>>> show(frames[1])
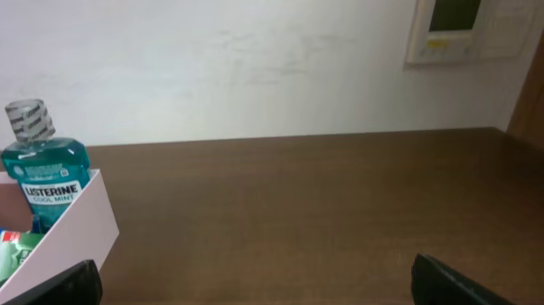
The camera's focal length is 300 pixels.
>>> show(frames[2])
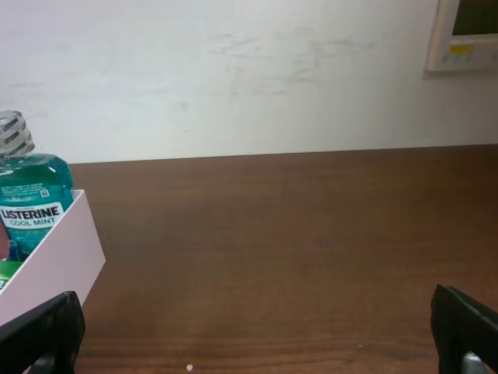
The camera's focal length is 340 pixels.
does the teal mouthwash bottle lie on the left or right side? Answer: Left.
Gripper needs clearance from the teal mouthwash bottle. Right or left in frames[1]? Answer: Right.
